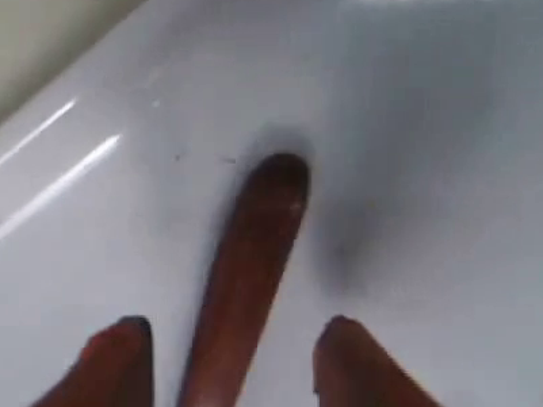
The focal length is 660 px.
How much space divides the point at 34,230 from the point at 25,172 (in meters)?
0.015

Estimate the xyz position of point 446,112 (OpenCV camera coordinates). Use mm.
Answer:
(34, -18, 132)

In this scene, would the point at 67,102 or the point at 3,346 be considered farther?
the point at 3,346

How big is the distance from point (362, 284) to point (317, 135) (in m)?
0.032

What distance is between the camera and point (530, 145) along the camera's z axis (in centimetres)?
13.1

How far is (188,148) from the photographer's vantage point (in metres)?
0.140

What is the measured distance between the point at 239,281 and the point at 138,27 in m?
0.055

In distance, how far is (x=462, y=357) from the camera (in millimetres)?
139

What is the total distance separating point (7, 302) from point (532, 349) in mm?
114

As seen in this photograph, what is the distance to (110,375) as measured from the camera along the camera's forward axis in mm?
92

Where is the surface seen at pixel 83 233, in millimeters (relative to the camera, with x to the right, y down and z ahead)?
(-42, 7, 147)

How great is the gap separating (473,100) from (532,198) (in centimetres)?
2.2

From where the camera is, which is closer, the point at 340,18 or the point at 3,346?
the point at 340,18

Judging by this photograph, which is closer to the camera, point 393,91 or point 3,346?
point 393,91

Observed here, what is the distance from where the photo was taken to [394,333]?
0.460 feet

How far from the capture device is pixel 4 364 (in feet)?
0.511

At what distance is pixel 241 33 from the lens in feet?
0.414

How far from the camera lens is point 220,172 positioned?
14.0cm

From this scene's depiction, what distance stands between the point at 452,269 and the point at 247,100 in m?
0.054

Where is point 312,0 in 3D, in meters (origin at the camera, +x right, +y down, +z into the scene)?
(0.008, -0.038, 0.126)

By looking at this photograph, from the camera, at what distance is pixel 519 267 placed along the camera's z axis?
0.442 ft
